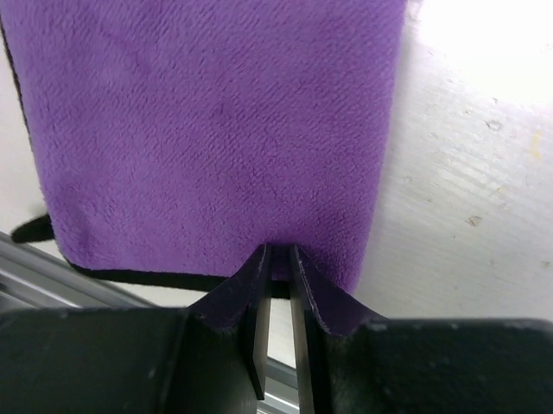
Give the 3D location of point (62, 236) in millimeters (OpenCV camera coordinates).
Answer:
(-106, 12, 162)

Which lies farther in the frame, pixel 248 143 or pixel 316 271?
pixel 248 143

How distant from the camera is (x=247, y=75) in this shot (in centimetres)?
12.2

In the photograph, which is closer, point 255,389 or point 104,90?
point 255,389

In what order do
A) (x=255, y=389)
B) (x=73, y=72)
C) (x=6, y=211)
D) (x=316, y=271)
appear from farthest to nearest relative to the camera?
1. (x=6, y=211)
2. (x=73, y=72)
3. (x=316, y=271)
4. (x=255, y=389)

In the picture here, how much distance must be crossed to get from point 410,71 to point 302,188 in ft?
0.19

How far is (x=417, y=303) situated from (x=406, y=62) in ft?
0.32

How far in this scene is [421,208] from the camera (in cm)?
13.1

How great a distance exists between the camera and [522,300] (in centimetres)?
13.6

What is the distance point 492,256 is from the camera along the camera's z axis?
13.2 cm

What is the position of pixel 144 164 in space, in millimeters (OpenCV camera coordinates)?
(-59, -20, 143)

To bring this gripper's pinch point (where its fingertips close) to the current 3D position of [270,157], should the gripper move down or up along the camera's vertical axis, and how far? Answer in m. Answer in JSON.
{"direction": "up", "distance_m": 0.040}

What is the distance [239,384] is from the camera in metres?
0.06

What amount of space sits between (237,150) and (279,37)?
44mm

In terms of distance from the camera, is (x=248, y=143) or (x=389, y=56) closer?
(x=389, y=56)

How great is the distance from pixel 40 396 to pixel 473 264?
0.14 m

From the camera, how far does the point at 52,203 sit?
0.16 m

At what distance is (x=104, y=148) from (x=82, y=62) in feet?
0.11

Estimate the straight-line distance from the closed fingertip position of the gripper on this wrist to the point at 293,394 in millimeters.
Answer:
96

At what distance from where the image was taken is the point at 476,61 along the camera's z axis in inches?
4.20

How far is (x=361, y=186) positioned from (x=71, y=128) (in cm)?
12.2

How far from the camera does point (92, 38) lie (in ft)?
0.41

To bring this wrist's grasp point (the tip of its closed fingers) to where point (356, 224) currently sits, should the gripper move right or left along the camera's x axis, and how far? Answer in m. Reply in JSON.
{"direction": "right", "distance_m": 0.031}

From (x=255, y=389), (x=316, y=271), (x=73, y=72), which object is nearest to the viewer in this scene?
(x=255, y=389)

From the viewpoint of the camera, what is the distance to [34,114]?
5.53 inches

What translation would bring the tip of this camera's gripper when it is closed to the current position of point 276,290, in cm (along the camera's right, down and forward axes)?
(-0.2, 1.8, 0.7)

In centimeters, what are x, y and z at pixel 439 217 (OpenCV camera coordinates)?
(6.0, 0.2, 13.1)
